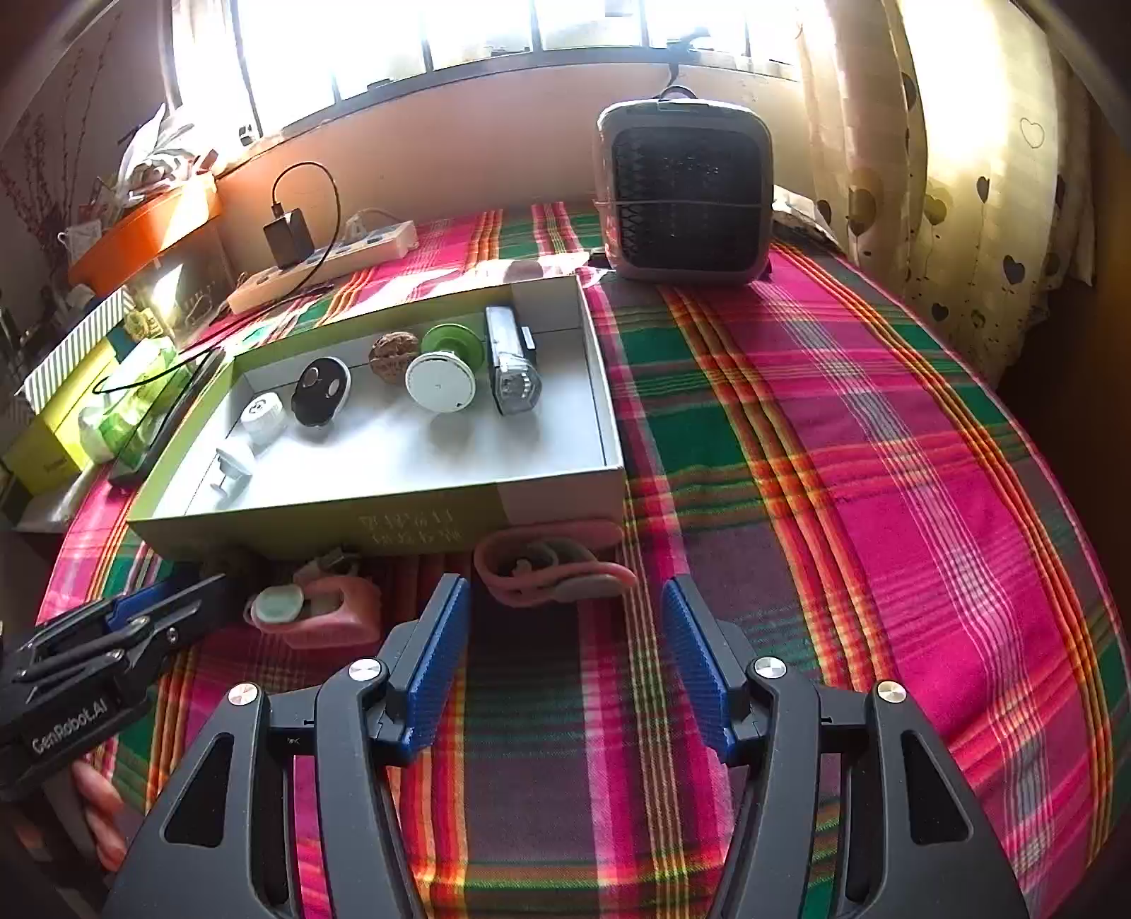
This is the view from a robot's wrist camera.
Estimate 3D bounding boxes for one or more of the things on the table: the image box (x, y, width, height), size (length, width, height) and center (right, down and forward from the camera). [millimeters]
- pink strap: [474, 520, 164, 88], [48, 23, 16], [-3, 34, 137] mm

